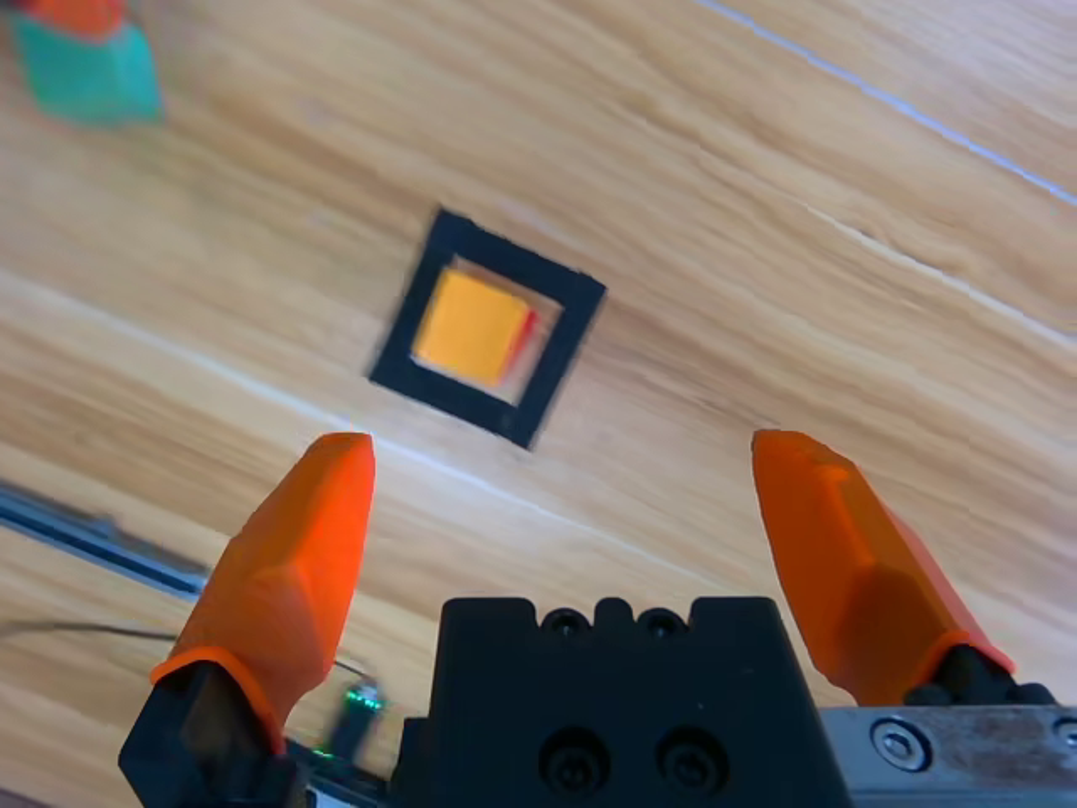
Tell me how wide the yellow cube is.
about 5.1 centimetres
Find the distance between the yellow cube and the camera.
about 35.1 centimetres
